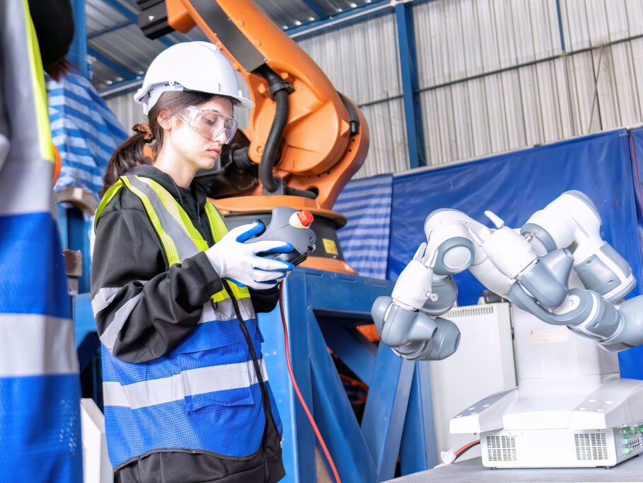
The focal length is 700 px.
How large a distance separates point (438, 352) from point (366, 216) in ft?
17.3

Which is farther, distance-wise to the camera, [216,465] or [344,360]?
[344,360]

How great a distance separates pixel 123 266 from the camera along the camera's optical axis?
1.54 metres

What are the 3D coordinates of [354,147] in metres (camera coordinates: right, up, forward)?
(0.16, 0.46, 3.44)

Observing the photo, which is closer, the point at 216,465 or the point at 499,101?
the point at 216,465

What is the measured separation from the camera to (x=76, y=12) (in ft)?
15.2

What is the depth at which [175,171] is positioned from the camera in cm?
182

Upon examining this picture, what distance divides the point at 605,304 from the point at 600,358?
1.00ft

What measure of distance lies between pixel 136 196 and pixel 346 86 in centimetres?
840

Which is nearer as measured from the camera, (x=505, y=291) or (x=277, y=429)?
(x=277, y=429)

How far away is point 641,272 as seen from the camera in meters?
5.86

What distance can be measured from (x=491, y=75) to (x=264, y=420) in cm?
793

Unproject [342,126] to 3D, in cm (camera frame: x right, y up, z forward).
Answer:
(10, 54, 330)

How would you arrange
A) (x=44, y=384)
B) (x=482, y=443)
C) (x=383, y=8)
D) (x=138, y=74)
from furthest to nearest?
(x=138, y=74)
(x=383, y=8)
(x=482, y=443)
(x=44, y=384)

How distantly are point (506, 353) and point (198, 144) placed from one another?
237 cm

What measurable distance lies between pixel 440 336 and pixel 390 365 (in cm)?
131

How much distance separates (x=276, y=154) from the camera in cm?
331

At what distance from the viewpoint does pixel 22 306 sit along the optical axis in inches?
30.8

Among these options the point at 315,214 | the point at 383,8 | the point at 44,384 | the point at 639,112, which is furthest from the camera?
the point at 383,8

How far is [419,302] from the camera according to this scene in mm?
1937

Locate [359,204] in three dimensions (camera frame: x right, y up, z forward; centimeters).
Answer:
(40, 39, 743)

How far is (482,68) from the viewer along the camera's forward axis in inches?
349

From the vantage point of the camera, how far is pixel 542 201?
21.3ft
